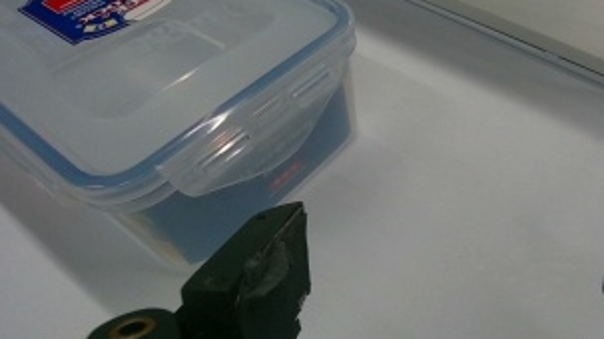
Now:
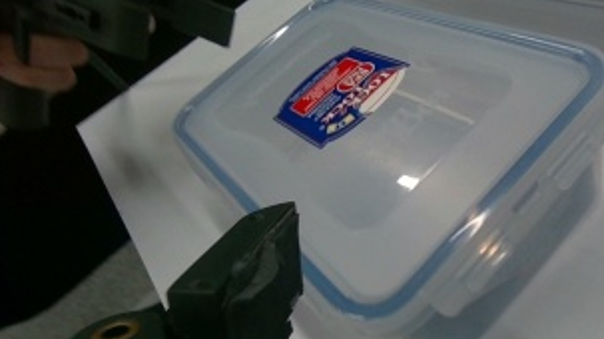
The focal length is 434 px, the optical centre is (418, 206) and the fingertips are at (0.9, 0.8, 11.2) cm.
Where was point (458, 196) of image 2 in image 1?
[202, 102]
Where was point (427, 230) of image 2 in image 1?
[170, 123]
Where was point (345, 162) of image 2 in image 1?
[99, 60]
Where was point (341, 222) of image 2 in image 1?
[85, 111]
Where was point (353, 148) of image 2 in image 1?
[110, 50]
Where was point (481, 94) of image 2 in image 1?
[240, 25]
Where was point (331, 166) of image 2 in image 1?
[83, 62]
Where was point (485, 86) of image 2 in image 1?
[245, 19]
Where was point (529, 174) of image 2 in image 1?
[270, 88]
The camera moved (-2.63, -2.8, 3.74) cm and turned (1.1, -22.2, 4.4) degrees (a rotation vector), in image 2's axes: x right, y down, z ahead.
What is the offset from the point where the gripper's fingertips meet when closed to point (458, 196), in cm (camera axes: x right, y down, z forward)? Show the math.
Same point in image 1: (202, 102)
Lens distortion: small
Corrected for the turn = (202, 102) rotated by (-1.1, 22.2, -4.4) degrees = (380, 130)
Shift in x = 380 - 458 = -78 px
Pixels from centre = 380 - 418 = -38 px
Depth = (focal length · move right - pixels from centre · move ahead) / shift = (434 · (-2.63) - (-38) · 3.74) / (-78) = (-1141.42 - (-142.12)) / (-78) = -999.3 / (-78) = 12.8 cm
Right of the camera = (x - centre x) · depth / focal length = (458 - 418) · 12.8 / 434 = 1.2 cm
Down from the camera = (y - centre y) · depth / focal length = (196 - 206) · 12.8 / 434 = -0.3 cm
Offset = (right, down, depth) - fingertips = (1.2, -0.3, 12.8) - (0.9, 0.8, 11.2) = (0.3, -1.1, 1.6) cm
Between the fingers? no
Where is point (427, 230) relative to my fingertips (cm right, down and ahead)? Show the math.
Same point in image 1: (170, 123)
Lens distortion: small
Corrected for the turn = (170, 123) rotated by (-1.1, 22.2, -4.4) degrees = (356, 152)
Shift in y = 152 - 230 = -78 px
Pixels from centre = 152 - 206 = -54 px
Depth = (focal length · move down - pixels from centre · move ahead) / shift = (434 · (-2.8) - (-54) · 3.74) / (-78) = (-1215.2 - (-201.96)) / (-78) = -1013.24 / (-78) = 13.0 cm
Right of the camera = (x - centre x) · depth / focal length = (427 - 418) · 13.0 / 434 = 0.3 cm
Down from the camera = (y - centre y) · depth / focal length = (230 - 206) · 13.0 / 434 = 0.7 cm
Offset = (right, down, depth) - fingertips = (0.3, 0.7, 13.0) - (0.9, 0.8, 11.2) = (-0.6, -0.1, 1.8) cm
Between the fingers? no
